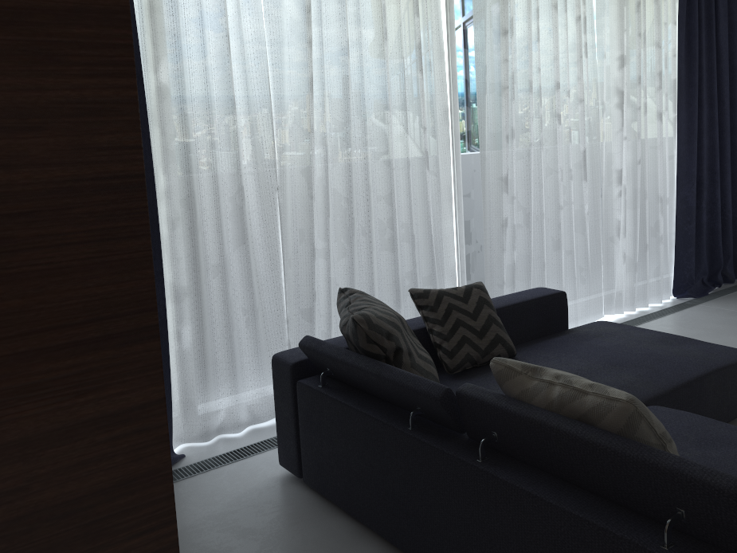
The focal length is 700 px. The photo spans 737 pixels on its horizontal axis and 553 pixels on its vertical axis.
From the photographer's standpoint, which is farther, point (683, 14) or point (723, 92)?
point (723, 92)

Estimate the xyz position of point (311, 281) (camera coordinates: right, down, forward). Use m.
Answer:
(-0.28, 0.02, 3.46)

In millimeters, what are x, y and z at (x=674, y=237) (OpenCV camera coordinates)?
(2317, -298, 5279)

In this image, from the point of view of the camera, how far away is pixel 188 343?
126 inches

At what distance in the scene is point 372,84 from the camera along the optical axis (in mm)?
3593

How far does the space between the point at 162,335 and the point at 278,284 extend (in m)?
0.60

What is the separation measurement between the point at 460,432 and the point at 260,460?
125 cm

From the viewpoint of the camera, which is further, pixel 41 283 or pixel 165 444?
pixel 165 444

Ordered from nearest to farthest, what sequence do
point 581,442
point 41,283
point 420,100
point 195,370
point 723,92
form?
point 41,283 < point 581,442 < point 195,370 < point 420,100 < point 723,92

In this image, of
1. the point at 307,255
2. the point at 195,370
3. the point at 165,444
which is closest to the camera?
the point at 165,444

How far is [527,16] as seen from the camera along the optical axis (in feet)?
13.3

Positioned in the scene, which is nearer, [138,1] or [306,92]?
[138,1]

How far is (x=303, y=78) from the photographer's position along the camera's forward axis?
3.29 meters

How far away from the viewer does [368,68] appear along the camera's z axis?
3585 millimetres

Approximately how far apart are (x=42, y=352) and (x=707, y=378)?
260cm

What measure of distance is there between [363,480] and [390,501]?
149 mm

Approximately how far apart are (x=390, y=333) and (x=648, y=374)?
1165 millimetres

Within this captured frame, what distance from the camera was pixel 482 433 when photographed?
2033mm

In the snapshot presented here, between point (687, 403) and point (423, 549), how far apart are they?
1.32 metres

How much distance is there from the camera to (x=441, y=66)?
12.5 ft

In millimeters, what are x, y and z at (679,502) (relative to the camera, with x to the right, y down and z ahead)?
(662, 479, 1533)

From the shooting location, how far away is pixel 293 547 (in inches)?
95.6

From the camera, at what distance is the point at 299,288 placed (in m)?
3.48
